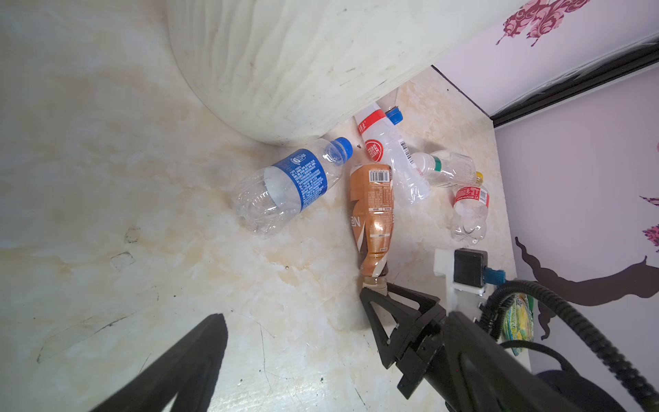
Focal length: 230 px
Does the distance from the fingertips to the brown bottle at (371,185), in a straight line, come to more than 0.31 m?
no
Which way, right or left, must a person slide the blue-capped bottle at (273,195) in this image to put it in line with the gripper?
right
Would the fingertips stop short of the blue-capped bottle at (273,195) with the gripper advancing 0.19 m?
no
